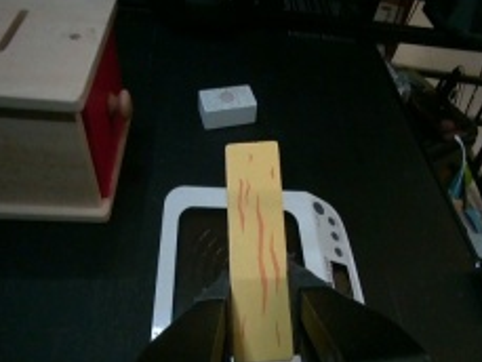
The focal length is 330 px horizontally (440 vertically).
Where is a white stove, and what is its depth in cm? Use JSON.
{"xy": [316, 251], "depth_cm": 29.5}
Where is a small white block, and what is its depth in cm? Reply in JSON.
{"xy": [228, 104], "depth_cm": 41.3}
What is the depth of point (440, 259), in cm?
35.2
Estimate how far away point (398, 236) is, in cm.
36.1
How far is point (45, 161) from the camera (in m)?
0.287
